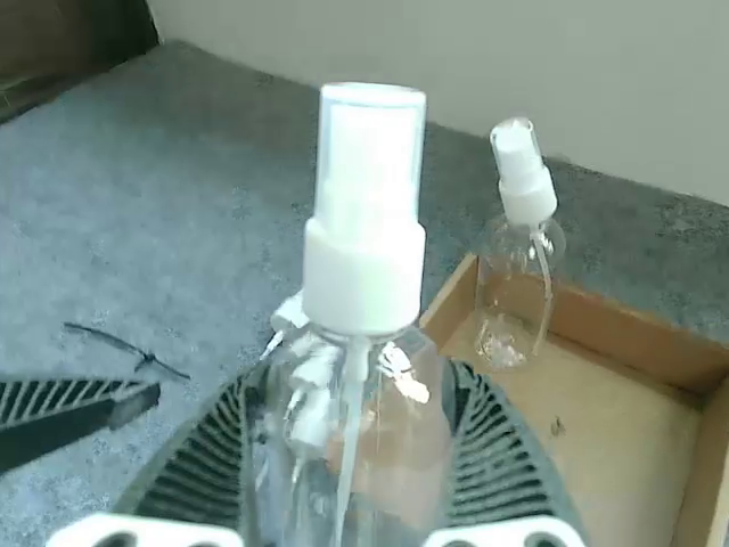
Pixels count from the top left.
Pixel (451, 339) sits 312 millimeters from the camera.
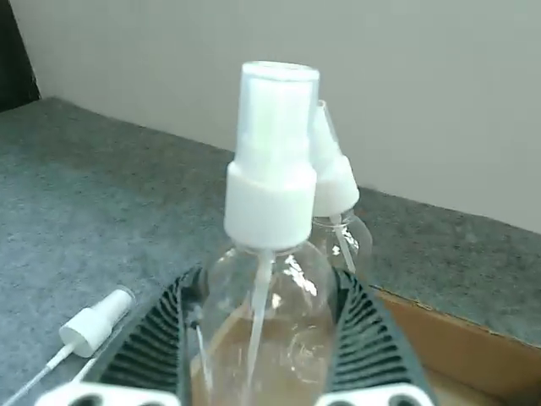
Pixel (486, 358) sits 185 millimeters from the camera.
